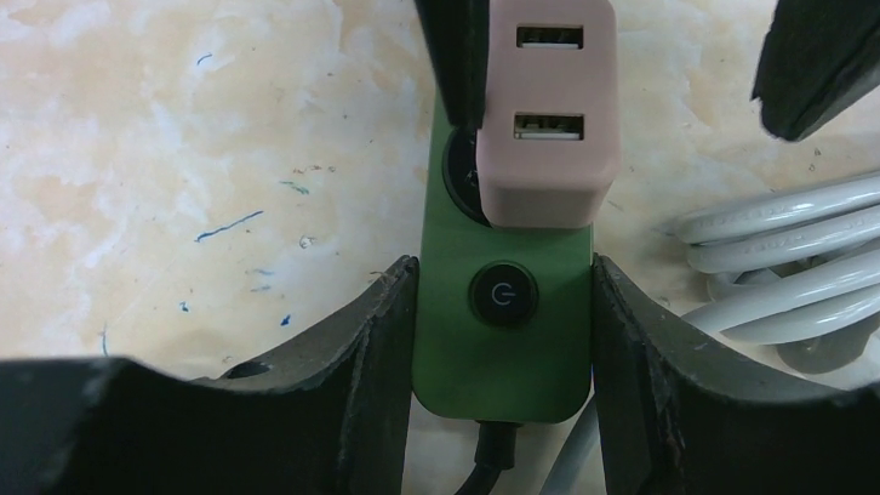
### Fingers open to 2 inches. Is the round power button narrow enough for them? Answer in JSON.
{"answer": true}

### quick one: in the image, would the round power button go down or up to get to the green power strip? Answer in JSON.
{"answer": "down"}

